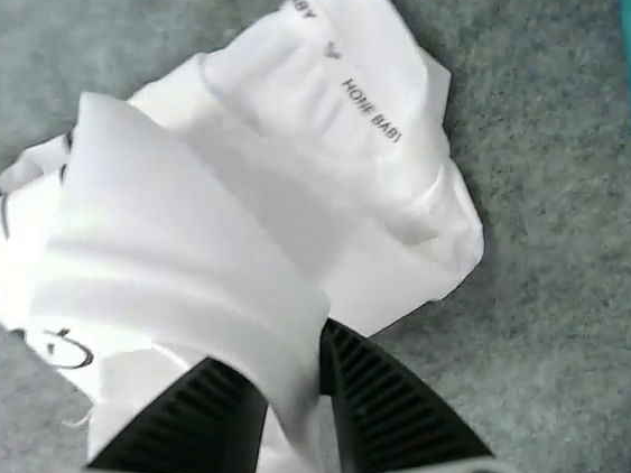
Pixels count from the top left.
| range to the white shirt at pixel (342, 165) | 0.18 meters |
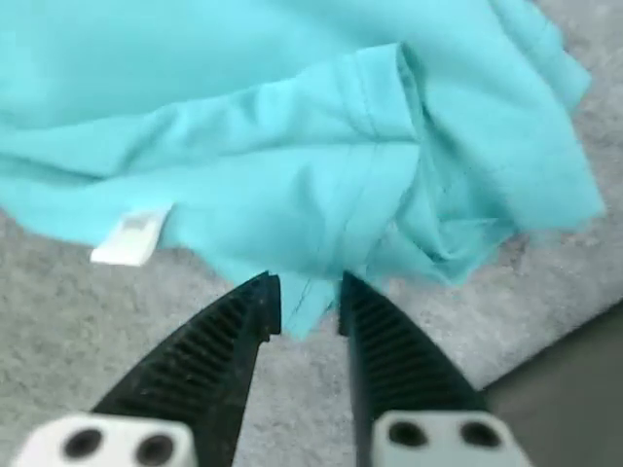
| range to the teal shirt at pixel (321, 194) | 0.16 meters |
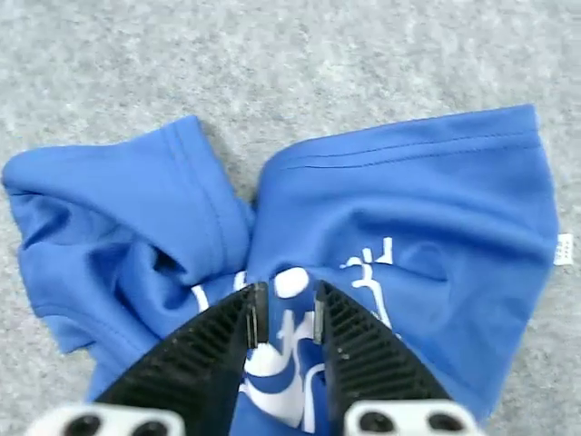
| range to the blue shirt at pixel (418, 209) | 0.16 meters |
